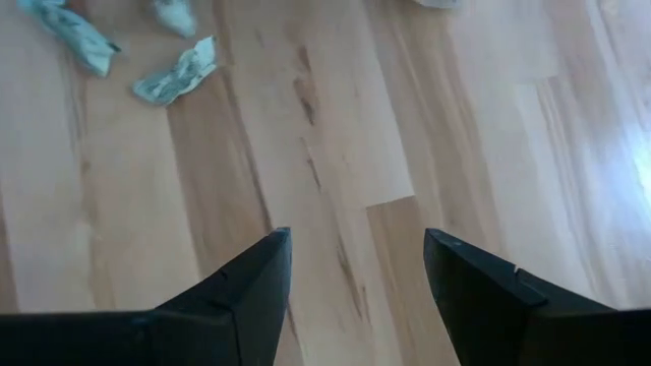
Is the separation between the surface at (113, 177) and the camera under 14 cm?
No
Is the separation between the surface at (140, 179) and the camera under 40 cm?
Yes
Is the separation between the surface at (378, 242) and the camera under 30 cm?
Yes
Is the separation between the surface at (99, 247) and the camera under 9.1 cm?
No
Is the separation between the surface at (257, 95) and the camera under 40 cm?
Yes
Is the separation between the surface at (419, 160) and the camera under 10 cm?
No
